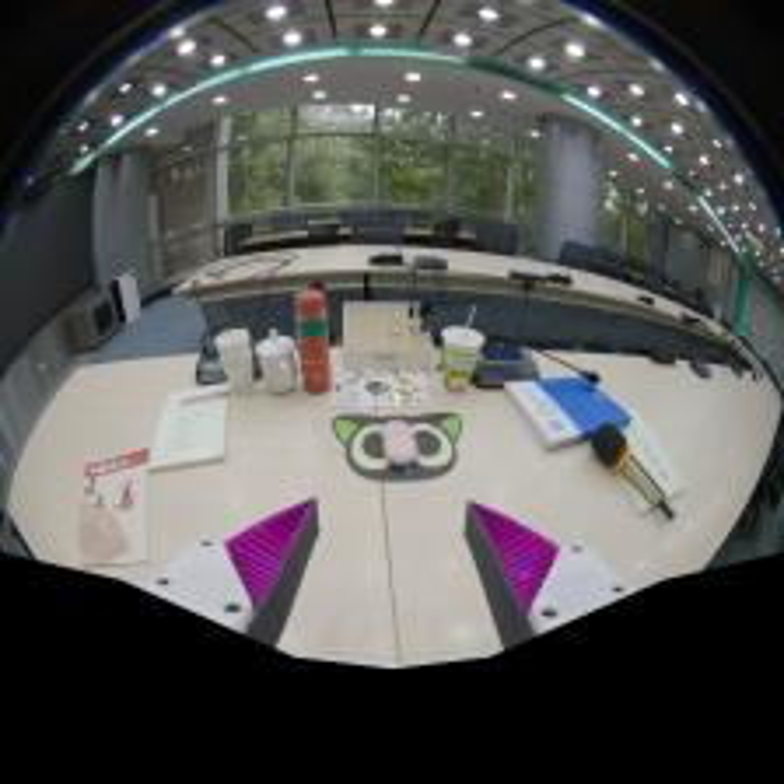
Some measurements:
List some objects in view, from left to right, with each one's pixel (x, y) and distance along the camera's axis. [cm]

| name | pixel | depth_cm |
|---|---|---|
| red and white booklet | [190, 425] | 53.9 |
| white paper cup | [236, 362] | 59.1 |
| white lidded mug | [274, 351] | 59.6 |
| red thermos bottle | [309, 306] | 55.6 |
| colorful sticker sheet | [351, 386] | 69.4 |
| beige desk organizer | [376, 334] | 77.1 |
| pink computer mouse | [397, 435] | 53.1 |
| cat face mouse pad | [439, 432] | 58.3 |
| white paper cup | [460, 344] | 60.6 |
| blue and white book | [565, 411] | 60.6 |
| black microphone | [610, 446] | 47.1 |

